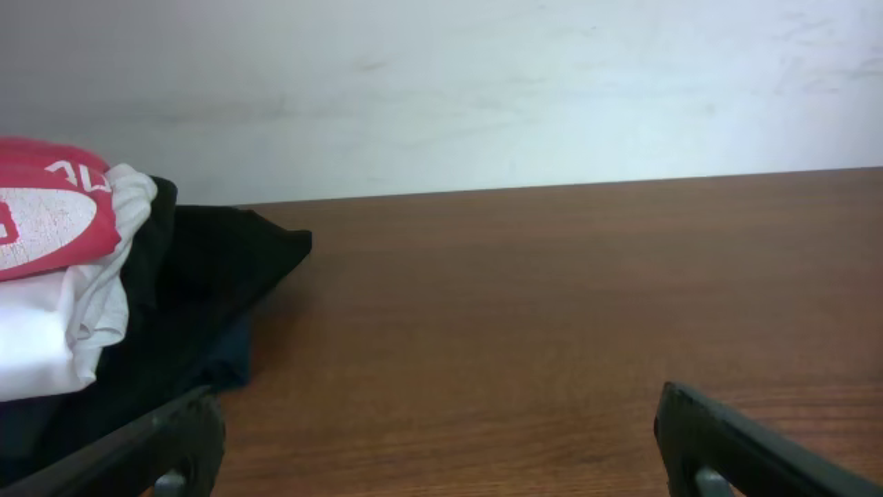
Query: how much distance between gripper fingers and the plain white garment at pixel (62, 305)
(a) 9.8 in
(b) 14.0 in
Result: a
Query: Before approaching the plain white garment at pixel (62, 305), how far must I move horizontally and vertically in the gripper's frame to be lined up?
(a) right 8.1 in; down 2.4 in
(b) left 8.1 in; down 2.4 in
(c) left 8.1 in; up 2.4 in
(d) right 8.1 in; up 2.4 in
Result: b
